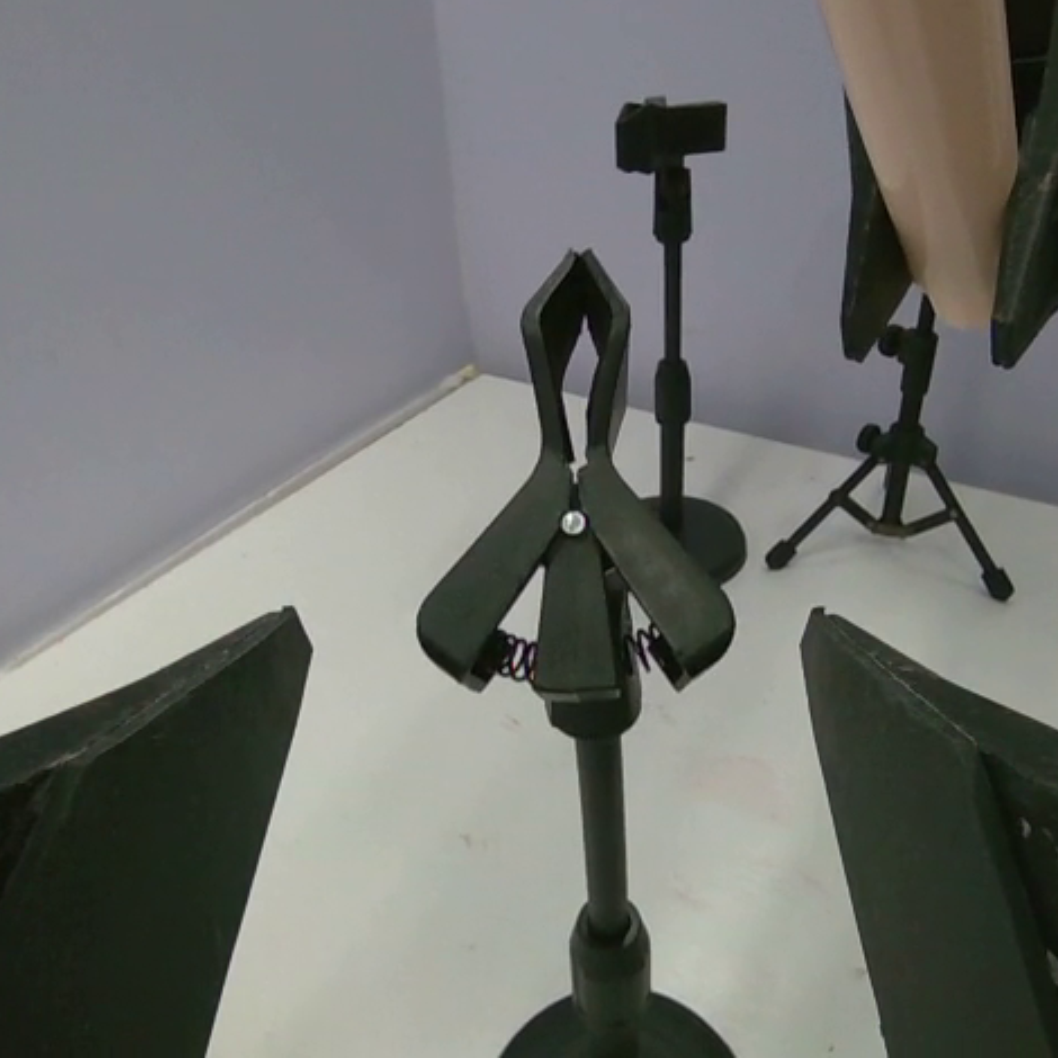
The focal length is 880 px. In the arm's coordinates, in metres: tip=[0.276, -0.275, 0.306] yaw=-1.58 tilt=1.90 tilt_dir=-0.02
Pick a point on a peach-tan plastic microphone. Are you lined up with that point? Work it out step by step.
Peach-tan plastic microphone: pixel (921, 43)
Spot straight below the gripper: (551, 639)
Error right in the picture ≈ 0.075 m
Error up in the picture ≈ 0.076 m
Picture right, in the arm's axes = (cos(yaw), sin(yaw)) = (cos(-1.58), sin(-1.58)) = (-0.009, -1.000)
Picture up, in the arm's axes = (-sin(yaw), cos(yaw)) = (1.000, -0.009)
Move = error right · picture right + error up · picture up = 0.075 · (-0.009, -1.000) + 0.076 · (1.000, -0.009) = (0.075, -0.076) m
Target = tip + move = (0.276, -0.275) + (0.075, -0.076) = (0.351, -0.351) m
Length of the move = √(0.075² + (-0.076)²) = 0.107 m
Lined up (within 0.02 m)? 0.107 ≥ 0.02, so no
